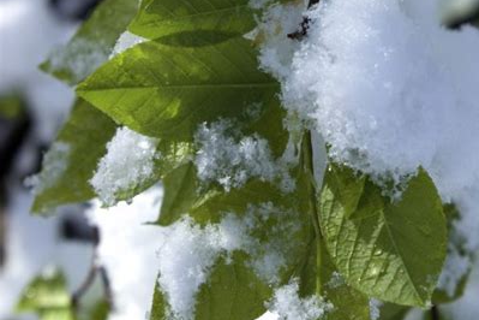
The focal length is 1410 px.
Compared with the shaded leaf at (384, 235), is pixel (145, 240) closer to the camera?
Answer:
No
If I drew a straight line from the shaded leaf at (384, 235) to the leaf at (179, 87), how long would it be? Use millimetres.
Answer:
77 mm
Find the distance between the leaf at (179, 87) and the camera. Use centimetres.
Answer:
43.7 cm
